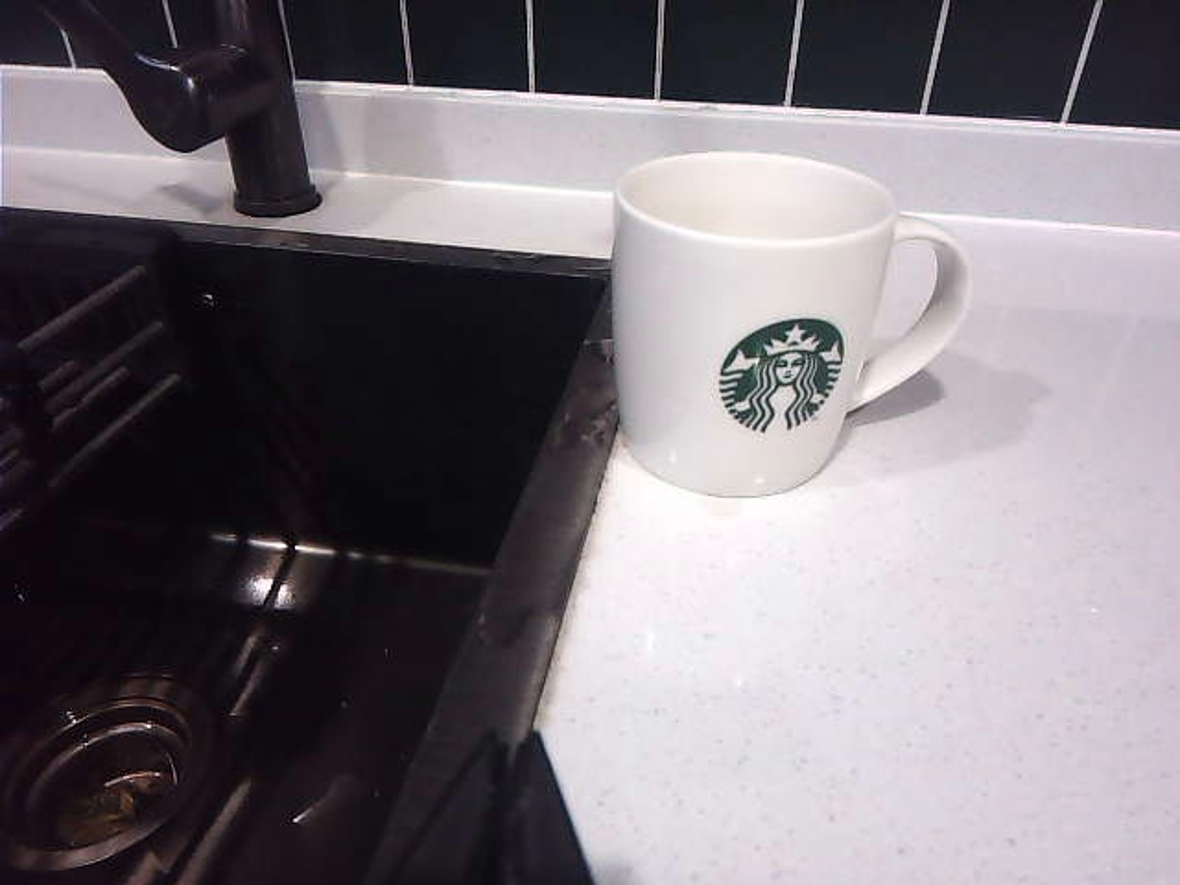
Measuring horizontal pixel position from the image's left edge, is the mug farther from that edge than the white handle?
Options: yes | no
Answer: no
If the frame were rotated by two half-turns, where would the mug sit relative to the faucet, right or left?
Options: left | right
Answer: right
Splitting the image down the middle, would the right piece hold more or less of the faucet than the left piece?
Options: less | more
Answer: less
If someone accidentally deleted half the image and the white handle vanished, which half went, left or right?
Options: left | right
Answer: right
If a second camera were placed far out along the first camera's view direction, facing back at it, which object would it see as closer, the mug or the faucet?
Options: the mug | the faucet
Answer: the faucet
